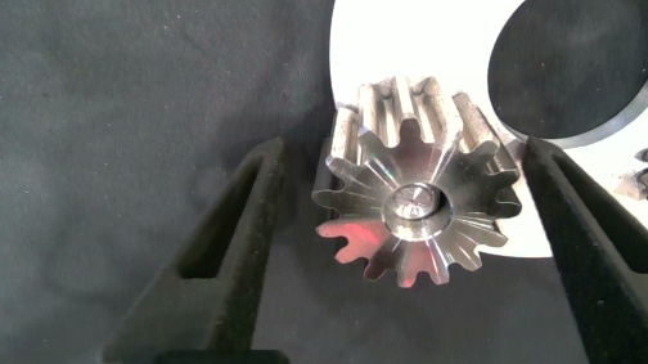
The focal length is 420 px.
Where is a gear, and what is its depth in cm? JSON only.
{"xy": [418, 157], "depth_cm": 9.7}
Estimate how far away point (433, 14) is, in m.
0.111
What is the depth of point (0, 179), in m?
0.144
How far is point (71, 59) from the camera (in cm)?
12.2
